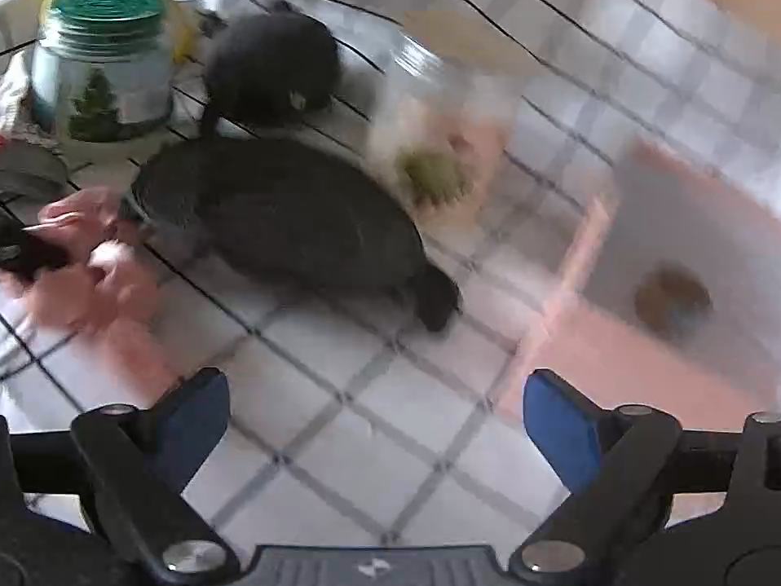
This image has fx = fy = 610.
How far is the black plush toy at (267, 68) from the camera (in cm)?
36.1
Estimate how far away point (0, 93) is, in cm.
27.3
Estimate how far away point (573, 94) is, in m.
0.391
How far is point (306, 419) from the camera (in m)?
0.222
